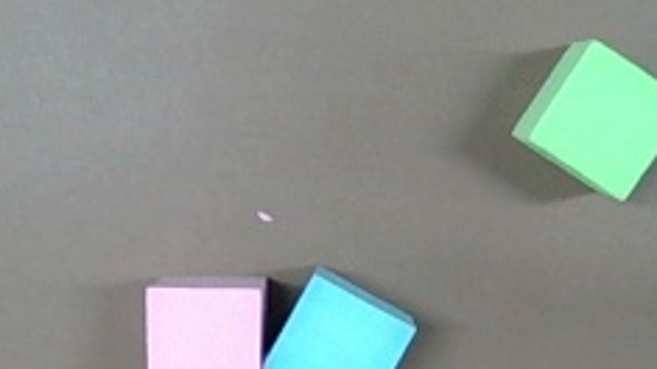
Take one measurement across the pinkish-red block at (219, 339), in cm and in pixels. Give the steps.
True size ≈ 6.0 cm
Opposite edges: (146, 339), (261, 339)
Apparent size = 261 - 146 = 115 px
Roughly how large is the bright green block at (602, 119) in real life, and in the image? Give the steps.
True size ≈ 6.7 cm
Opposite edges: (546, 81), (654, 154)
Apparent size = sqrt((654 - 546)^2 + (154 - 81)^2) = 130 px
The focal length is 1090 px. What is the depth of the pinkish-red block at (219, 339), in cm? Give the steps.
Distance from the camera = focal length * true size / apparent size = 1090 * 6.0 / 115 = 56.9 cm
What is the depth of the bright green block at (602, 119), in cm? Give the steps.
Distance from the camera = focal length * true size / apparent size = 1090 * 6.7 / 130 = 56.2 cm
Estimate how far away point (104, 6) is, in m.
0.598
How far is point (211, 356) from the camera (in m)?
0.569
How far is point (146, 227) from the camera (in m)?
0.619
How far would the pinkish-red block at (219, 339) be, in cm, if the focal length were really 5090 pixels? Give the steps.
Distance from the camera = focal length * true size / apparent size = 5090 * 6.0 / 115 = 265.6 cm
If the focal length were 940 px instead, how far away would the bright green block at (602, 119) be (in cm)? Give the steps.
Distance from the camera = focal length * true size / apparent size = 940 * 6.7 / 130 = 48.4 cm
